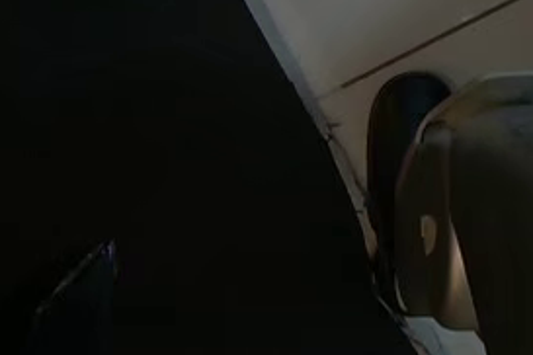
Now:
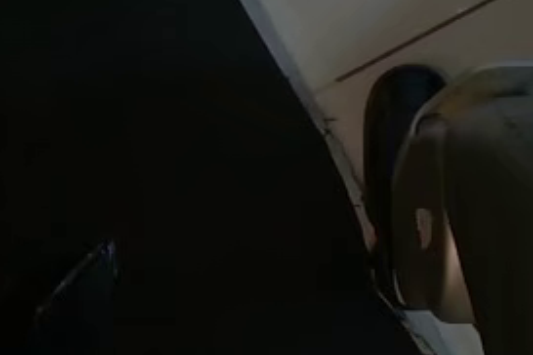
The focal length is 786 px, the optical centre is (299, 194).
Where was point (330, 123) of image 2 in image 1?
[334, 129]
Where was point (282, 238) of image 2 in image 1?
[284, 243]
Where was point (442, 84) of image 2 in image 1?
[447, 93]
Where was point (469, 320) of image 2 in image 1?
[472, 328]
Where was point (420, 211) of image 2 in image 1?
[425, 218]
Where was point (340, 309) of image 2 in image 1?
[341, 315]
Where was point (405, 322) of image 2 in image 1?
[405, 329]
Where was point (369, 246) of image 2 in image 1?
[371, 252]
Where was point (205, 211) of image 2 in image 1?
[208, 215]
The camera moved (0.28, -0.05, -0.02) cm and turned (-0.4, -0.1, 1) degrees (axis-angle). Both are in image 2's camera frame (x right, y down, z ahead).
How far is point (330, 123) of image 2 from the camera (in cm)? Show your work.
Same point in image 1: (334, 129)
Lens distortion: small
Without the rotation = (334, 129) rotated by (0.4, 0.1, -1) degrees = (334, 123)
Disparity in x = 334 - 330 = 4 px, too small to triangulate
Depth ≈ 58.3 cm
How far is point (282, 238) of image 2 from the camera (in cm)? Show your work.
Same point in image 1: (284, 243)
Lens distortion: small
Without the rotation = (284, 243) rotated by (0.4, 0.1, -1) degrees = (286, 238)
Disparity in x = 286 - 282 = 4 px, too small to triangulate
Depth ≈ 58.9 cm
